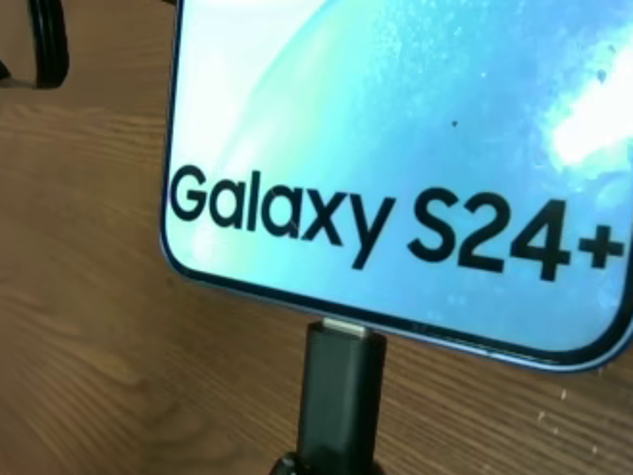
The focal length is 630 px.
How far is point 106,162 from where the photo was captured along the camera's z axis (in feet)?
1.540

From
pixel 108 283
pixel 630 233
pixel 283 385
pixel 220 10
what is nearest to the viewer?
pixel 630 233

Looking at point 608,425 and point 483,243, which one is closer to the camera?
point 483,243

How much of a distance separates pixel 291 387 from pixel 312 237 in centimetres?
20.7

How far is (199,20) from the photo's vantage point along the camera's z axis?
9.7cm

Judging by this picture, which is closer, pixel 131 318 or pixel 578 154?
pixel 578 154

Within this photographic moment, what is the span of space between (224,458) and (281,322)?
0.072 m

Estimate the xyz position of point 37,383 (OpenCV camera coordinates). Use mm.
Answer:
(-200, 106, 454)

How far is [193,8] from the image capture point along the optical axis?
0.098m

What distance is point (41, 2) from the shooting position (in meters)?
0.153

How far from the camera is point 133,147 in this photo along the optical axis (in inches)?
17.61

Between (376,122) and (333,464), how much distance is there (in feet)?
0.146

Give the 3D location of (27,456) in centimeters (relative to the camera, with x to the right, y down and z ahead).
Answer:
(-19.9, 15.2, 43.3)

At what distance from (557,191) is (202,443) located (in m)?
0.279

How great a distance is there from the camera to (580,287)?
6.5 cm

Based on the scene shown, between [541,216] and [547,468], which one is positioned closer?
[541,216]

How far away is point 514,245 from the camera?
0.069 metres

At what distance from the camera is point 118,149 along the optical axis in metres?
0.463

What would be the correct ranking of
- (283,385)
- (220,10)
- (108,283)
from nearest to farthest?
(220,10)
(283,385)
(108,283)

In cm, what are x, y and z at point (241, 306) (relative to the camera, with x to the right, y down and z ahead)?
(-3.8, 3.5, 31.9)

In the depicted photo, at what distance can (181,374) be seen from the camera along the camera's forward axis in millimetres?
339

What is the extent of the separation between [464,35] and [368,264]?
1.17 inches
